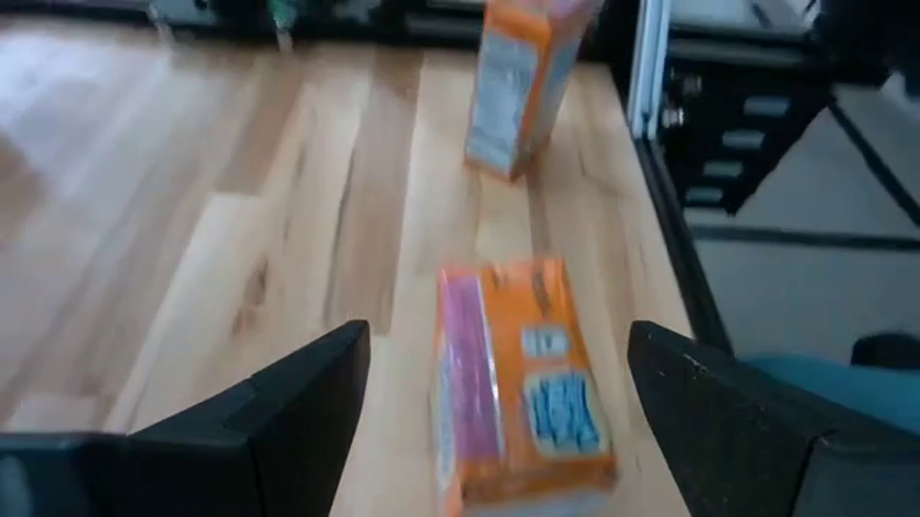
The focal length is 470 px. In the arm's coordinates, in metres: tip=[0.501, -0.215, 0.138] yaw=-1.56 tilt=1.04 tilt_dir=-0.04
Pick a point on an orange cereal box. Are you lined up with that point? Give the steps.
Orange cereal box: at (519, 381)
Where the gripper would land if it went straight down: (492, 387)
Gap right in the picture: about 0.007 m
Gap up in the picture: about 0.002 m
Picture right, in the arm's axes = (cos(yaw), sin(yaw)) = (cos(-1.56), sin(-1.56)) = (0.011, -1.000)
Picture up, in the arm's axes = (-sin(yaw), cos(yaw)) = (1.000, 0.011)
Move = gap right * picture right + gap up * picture up = 0.007 * (0.011, -1.000) + 0.002 * (1.000, 0.011) = (0.002, -0.007) m
Goal = tip + move = (0.501, -0.215) + (0.002, -0.007) = (0.503, -0.222) m
Distance to move = sqrt(0.002^2 + (-0.007)^2) = 0.007 m
Lined up (within 0.02 m)? 0.007 < 0.02, so yes
